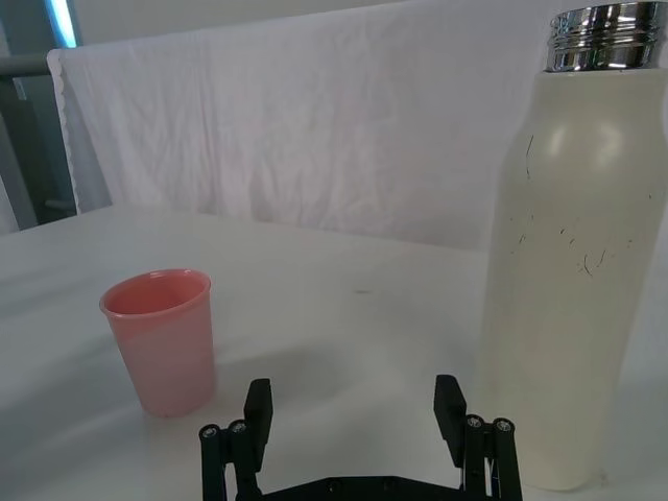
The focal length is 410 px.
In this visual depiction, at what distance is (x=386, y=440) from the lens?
0.252 m

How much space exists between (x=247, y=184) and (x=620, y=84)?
26.19 inches

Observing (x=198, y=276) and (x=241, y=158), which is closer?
(x=198, y=276)

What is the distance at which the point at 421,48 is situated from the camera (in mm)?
535

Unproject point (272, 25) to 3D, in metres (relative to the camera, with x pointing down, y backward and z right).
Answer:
(-0.358, -0.630, -0.100)

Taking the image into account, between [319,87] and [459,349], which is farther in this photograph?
[319,87]

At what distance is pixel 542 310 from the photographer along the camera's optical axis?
7.03 inches

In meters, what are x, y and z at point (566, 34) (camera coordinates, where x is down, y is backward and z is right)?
(-0.084, -0.154, 0.087)

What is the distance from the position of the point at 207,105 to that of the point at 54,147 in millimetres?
880

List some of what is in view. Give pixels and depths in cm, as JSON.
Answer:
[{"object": "pink cup lid", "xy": [161, 339], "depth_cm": 24.9}, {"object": "thermos", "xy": [578, 252], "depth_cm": 16.2}]

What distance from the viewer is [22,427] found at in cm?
27.3

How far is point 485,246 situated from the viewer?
1.915 ft

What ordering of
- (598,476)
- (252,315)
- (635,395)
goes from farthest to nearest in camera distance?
(252,315), (635,395), (598,476)

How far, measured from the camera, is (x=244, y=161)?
2.415ft

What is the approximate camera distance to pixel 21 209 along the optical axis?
4.311 ft

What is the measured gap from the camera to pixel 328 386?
0.987 ft

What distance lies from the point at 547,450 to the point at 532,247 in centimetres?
10.4

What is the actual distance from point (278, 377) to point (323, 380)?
1.37 inches
